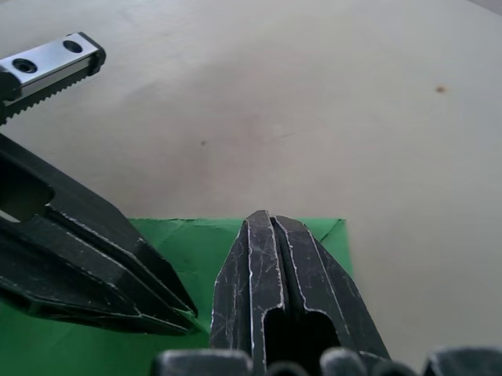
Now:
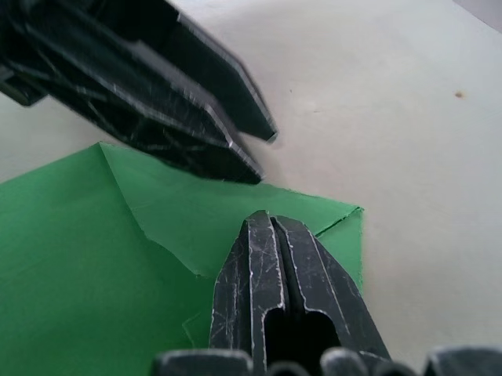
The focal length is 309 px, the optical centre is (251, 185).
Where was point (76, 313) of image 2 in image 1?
out of view
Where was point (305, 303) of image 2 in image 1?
on the gripper
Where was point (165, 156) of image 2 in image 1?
moved
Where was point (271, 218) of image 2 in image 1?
on the gripper
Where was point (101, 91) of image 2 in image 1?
moved
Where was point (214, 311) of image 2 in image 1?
on the gripper
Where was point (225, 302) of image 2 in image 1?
on the gripper
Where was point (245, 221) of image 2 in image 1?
on the gripper
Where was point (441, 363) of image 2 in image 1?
on the gripper
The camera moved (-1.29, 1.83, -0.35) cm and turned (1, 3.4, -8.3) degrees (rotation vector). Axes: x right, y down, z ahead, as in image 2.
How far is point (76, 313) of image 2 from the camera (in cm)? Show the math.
In image 1: out of view, so can't triangulate
Depth ≈ 9.0 cm
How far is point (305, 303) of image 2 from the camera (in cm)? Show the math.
In image 1: it moves with the camera, so can't triangulate
Depth ≈ 5.7 cm
